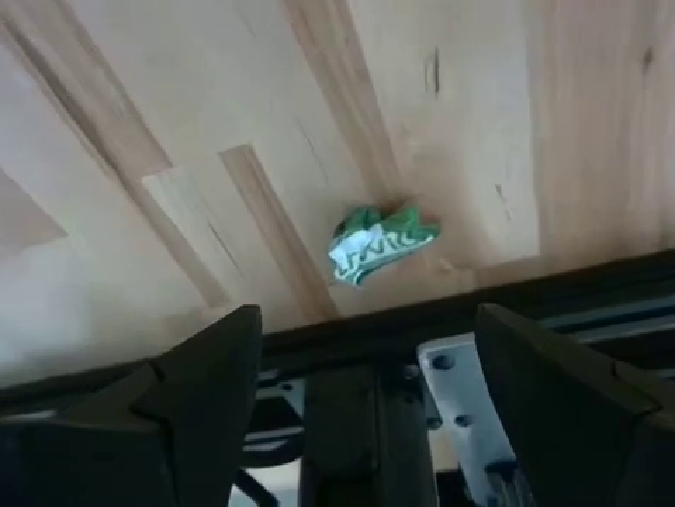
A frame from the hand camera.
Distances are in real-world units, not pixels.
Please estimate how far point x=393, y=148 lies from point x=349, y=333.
roughly 92 mm
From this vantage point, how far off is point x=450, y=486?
I'd estimate 303 mm.
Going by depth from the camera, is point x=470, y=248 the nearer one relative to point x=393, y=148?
No
